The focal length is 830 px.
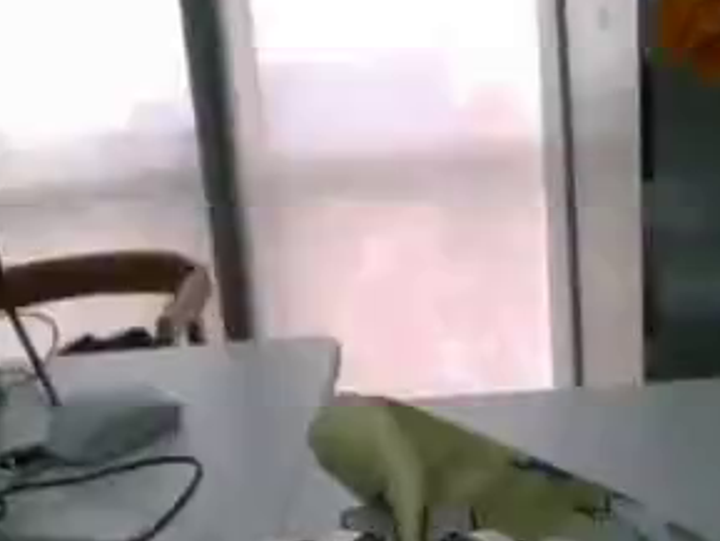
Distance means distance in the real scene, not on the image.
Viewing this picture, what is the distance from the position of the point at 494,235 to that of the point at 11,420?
4.048 feet

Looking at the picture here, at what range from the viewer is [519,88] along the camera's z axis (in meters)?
1.68

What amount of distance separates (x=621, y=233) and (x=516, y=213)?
0.62 m

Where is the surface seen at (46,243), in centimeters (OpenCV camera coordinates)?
(-70.8, -6.0, 185.4)

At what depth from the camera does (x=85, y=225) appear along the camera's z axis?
1836 millimetres

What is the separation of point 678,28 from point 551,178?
2.063 ft

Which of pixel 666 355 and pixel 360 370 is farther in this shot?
pixel 360 370

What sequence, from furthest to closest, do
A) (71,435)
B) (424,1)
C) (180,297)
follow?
(424,1) > (180,297) > (71,435)

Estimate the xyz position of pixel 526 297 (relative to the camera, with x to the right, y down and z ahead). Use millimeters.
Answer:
(354, 60, 1751)

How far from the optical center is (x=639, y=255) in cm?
102.3

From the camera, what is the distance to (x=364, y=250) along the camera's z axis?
1773 millimetres

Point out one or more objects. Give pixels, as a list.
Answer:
- T-shirt (429, 472)

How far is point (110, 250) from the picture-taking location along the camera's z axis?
1839mm

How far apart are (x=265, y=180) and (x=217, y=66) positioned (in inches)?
9.99

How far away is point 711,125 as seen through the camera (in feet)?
4.77

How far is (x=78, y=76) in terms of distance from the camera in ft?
5.83

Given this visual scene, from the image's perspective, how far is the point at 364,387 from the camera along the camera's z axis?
1826mm

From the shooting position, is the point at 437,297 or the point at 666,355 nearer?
the point at 666,355
